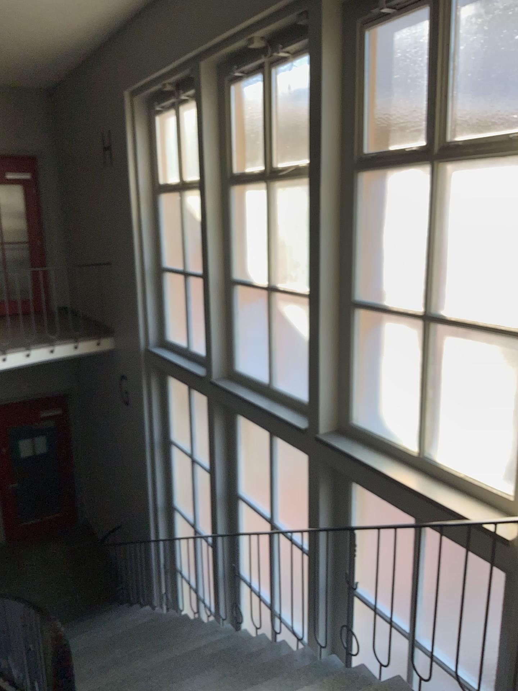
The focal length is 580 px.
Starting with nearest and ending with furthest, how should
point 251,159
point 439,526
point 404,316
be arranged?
point 439,526 < point 404,316 < point 251,159

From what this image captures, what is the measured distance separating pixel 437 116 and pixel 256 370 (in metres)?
2.61

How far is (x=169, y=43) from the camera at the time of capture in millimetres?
4977

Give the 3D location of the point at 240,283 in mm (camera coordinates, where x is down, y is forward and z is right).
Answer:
(-505, 4906, -168)

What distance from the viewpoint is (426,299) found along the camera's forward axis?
322 cm

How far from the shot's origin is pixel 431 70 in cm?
294

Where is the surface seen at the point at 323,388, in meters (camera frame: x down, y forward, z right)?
(0.31, 3.96, 0.43)

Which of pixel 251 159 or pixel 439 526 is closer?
pixel 439 526

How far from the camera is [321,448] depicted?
3994 millimetres

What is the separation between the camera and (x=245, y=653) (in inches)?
165

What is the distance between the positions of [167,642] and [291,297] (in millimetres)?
3030

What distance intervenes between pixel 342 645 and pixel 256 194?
345 cm

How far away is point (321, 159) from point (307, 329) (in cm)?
110

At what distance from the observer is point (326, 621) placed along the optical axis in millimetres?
4293

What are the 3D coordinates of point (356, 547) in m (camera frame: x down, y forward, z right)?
(1.41, 4.03, 0.66)

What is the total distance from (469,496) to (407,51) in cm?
245

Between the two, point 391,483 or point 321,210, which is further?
point 321,210

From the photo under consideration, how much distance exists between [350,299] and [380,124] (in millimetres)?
1100

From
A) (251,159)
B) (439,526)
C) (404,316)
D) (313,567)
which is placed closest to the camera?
(439,526)

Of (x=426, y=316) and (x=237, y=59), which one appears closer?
(x=426, y=316)

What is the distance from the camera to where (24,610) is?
164 inches

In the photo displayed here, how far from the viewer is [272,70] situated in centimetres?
426

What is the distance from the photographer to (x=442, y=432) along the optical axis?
3.21m
